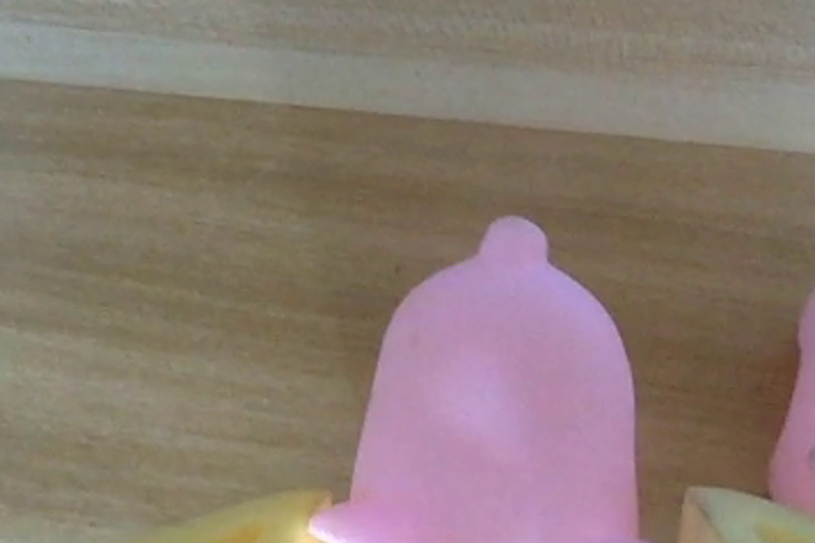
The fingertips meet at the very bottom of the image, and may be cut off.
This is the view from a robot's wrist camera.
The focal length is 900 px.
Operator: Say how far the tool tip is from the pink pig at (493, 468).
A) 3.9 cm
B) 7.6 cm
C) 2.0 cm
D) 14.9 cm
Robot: C)
